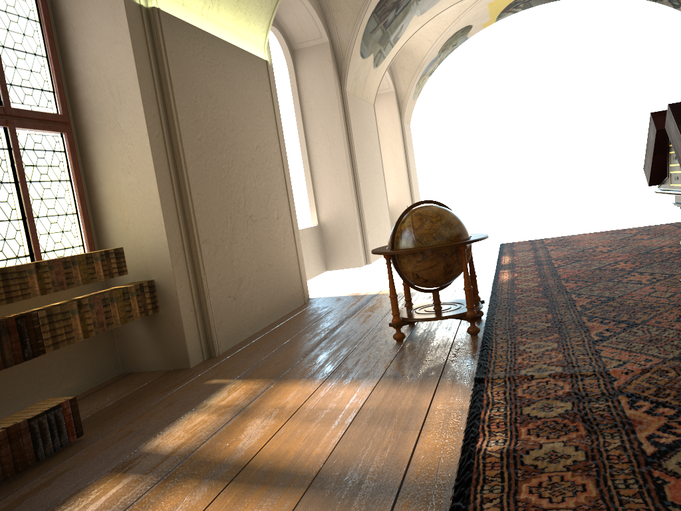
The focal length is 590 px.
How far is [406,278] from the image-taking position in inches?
250

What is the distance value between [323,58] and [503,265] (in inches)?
258

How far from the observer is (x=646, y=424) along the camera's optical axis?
3.39 metres

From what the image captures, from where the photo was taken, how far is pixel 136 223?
6460 millimetres

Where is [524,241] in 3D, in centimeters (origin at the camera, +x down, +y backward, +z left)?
(-60, -1392, -434)

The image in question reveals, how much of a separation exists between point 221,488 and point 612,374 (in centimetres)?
284

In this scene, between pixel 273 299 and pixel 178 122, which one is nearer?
pixel 178 122

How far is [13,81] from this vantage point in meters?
5.75

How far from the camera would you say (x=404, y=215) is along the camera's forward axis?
20.6ft

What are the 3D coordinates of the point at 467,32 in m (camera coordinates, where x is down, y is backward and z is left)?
(-8.36, -20.98, -4.53)

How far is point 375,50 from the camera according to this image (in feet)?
49.8

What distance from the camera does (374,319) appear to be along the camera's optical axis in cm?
765

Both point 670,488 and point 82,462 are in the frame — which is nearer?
point 670,488

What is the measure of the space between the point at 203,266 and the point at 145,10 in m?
2.89

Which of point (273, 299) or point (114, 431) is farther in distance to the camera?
point (273, 299)

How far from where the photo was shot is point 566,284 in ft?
26.0

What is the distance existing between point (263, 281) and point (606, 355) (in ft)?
16.1

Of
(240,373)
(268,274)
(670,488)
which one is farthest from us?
(268,274)

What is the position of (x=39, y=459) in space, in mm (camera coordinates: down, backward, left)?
(1381, -4240, 2164)

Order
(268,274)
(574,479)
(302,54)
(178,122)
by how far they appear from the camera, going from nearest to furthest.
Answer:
(574,479) → (178,122) → (268,274) → (302,54)

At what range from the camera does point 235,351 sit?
7.02 m

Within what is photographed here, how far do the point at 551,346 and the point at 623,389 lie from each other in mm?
1234

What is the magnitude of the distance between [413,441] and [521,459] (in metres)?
0.74
